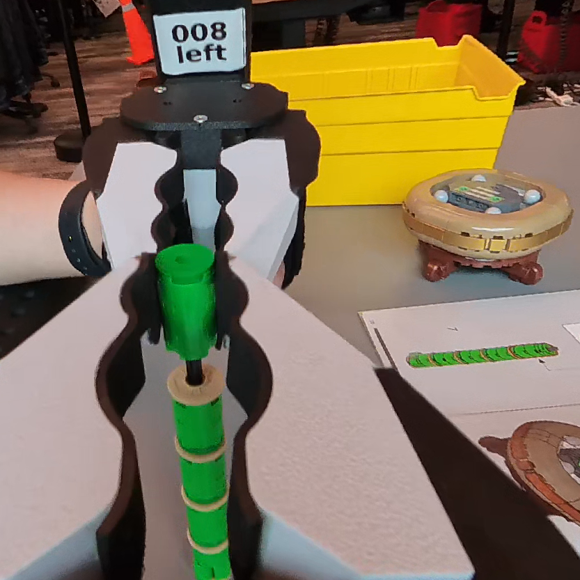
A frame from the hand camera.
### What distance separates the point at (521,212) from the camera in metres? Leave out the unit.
0.387

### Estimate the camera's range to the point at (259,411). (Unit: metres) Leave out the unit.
0.090

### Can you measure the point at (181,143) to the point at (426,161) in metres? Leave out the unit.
0.318

